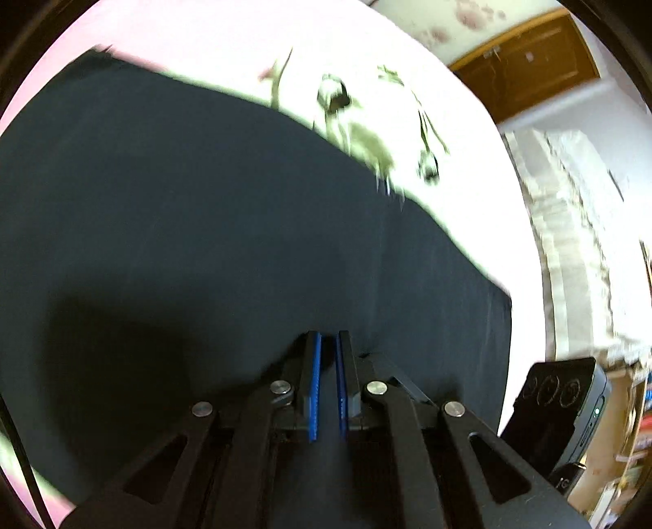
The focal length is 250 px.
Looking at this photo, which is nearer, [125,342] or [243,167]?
[125,342]

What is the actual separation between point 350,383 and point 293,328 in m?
0.04

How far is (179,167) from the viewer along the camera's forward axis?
10.1 cm

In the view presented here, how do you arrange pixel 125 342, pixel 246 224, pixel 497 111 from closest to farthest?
pixel 125 342 < pixel 246 224 < pixel 497 111

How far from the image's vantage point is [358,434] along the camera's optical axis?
66 mm

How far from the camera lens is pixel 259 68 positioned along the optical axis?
120mm

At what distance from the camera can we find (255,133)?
0.399 ft

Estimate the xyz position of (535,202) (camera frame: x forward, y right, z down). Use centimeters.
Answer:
(104.6, 122.8, -42.1)

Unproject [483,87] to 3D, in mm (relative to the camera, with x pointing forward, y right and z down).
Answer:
(1524, 1492, -1767)

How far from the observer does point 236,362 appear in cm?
10.3

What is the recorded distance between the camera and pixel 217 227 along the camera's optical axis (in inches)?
4.27

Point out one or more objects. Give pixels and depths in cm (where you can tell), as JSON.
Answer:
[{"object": "pink bed", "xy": [203, 33]}, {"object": "white lacy cloth", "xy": [570, 223]}, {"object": "wooden door", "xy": [529, 61]}, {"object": "large dark navy garment", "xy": [203, 203], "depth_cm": 10.6}]

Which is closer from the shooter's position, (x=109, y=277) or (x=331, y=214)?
(x=109, y=277)

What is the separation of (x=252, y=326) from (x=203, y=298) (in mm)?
26

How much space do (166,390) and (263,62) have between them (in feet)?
0.66

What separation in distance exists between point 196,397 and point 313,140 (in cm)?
15.4

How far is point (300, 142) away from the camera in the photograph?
13.4 cm

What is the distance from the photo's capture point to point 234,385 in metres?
0.10
